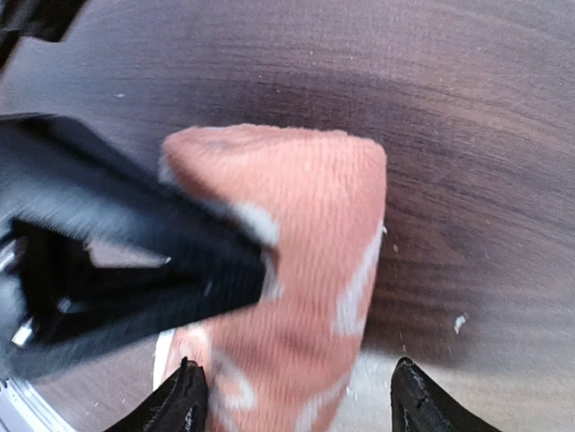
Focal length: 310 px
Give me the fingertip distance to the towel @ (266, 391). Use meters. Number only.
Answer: 0.024
